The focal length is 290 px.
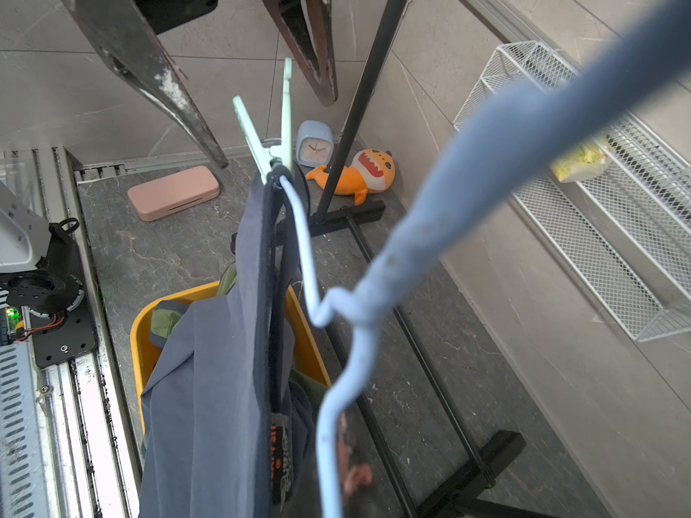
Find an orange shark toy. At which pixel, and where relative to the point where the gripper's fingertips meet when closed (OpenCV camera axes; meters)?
[359, 172], offset (0.036, -0.254, 0.641)

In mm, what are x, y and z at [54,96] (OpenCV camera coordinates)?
(-525, -274, 514)

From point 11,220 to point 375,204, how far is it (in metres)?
0.62

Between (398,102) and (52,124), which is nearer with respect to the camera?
(52,124)

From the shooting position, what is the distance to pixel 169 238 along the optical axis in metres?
0.56

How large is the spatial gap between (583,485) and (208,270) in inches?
33.83

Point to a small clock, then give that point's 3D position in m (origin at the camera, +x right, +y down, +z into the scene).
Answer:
(315, 143), at (-0.078, -0.269, 0.724)

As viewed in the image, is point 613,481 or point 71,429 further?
point 613,481

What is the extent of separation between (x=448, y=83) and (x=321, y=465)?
754mm

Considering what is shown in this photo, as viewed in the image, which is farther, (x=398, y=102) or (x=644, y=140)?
(x=398, y=102)

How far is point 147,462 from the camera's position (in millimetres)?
300

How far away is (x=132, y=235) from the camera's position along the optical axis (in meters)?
0.55

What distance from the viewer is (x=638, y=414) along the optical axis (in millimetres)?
530

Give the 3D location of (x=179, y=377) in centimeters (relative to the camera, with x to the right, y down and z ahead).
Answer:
(-19.8, 13.2, 34.3)

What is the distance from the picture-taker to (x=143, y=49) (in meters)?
0.12

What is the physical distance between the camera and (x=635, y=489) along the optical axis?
563 mm

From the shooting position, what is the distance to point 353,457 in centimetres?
7.2

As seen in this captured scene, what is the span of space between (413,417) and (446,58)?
27.78 inches

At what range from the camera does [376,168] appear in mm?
734
